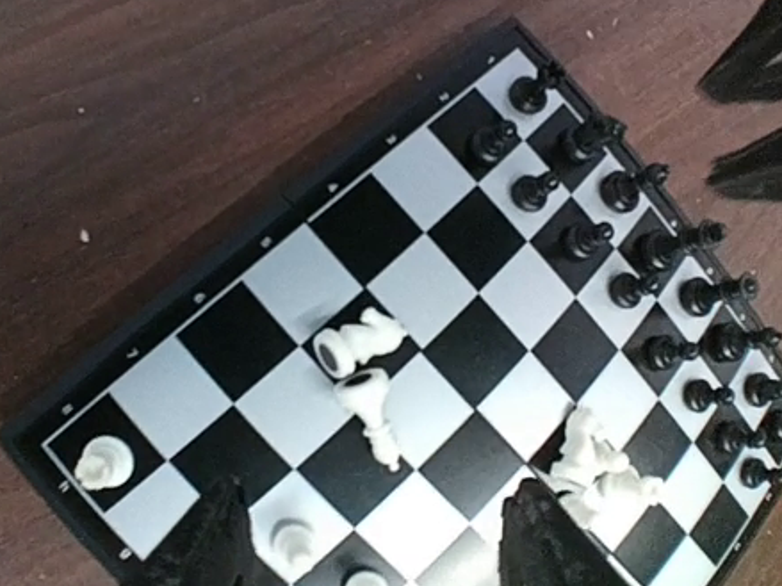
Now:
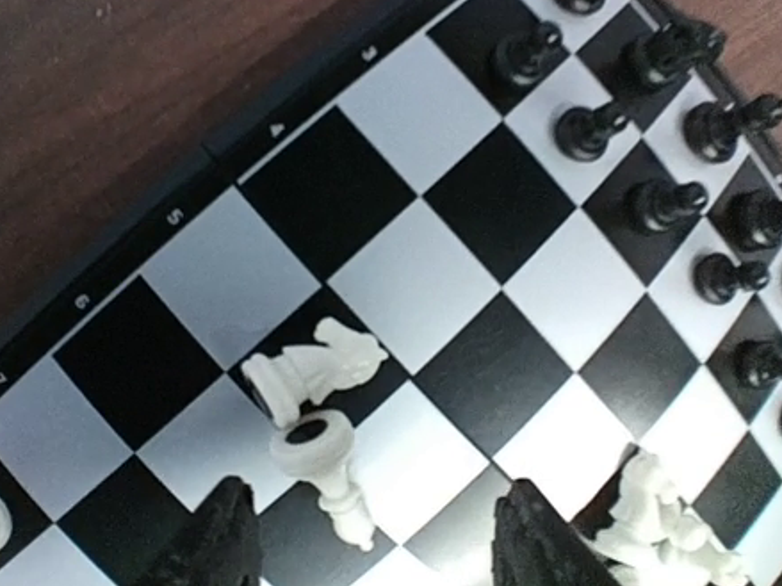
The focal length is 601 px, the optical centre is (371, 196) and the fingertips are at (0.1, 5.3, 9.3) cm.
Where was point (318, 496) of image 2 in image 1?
[363, 428]
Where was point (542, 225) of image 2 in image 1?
[503, 253]
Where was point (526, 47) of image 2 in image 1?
[492, 136]
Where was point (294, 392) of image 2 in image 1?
[353, 351]
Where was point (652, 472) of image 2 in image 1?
[587, 419]
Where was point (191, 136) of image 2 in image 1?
[268, 190]
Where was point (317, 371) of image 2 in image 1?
[365, 341]
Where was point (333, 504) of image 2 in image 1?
[373, 433]
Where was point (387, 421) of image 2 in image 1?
[406, 378]
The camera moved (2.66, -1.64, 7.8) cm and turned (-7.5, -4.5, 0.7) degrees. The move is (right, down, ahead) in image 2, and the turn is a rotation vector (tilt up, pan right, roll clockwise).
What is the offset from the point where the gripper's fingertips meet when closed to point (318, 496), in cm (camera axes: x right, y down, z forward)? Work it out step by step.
Match in image 1: (363, 428)
Lens distortion: noticeable, but triangulation still works here
Corrected for the turn = (363, 428) rotated by (7.5, 4.5, -0.7) degrees = (412, 342)
Disparity in y = 342 − 496 = -154 px
Pixels from centre = 342 − 196 = 146 px
Depth = (focal length × move down − pixels from centre × move ahead) ÷ disparity = (601 × (-1.64) − 146 × 7.8) ÷ (-154) = (-985.64 − 1138.8) ÷ (-154) = -2124.44 ÷ (-154) = 13.8 cm
Right of the camera ≈ -1.3 cm
Down from the camera ≈ 7.5 cm
Offset = (right, down, depth) − fingertips = (-1.3, 7.5, 13.8) − (0.1, 5.3, 9.3) = (-1.4, 2.2, 4.5) cm
Between the fingers? no
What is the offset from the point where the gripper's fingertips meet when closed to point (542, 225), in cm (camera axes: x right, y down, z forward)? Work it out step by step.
Match in image 1: (503, 253)
Lens distortion: small
Corrected for the turn = (503, 253) rotated by (7.5, 4.5, -0.7) degrees = (553, 173)
Disparity in y = 173 − 225 = -52 px
Pixels from centre = 173 − 196 = -23 px
Depth = (focal length × move down − pixels from centre × move ahead) ÷ disparity = (601 × (-1.64) − (-23) × 7.8) ÷ (-52) = (-985.64 − (-179.4)) ÷ (-52) = -806.24 ÷ (-52) = 15.5 cm
Right of the camera = (x − centre x) × depth ÷ focal length = (542 − 371) × 15.5 ÷ 601 = 4.4 cm
Down from the camera = (y − centre y) × depth ÷ focal length = (225 − 196) × 15.5 ÷ 601 = 0.7 cm
Offset = (right, down, depth) − fingertips = (4.4, 0.7, 15.5) − (0.1, 5.3, 9.3) = (4.3, -4.6, 6.2) cm
Between the fingers? no
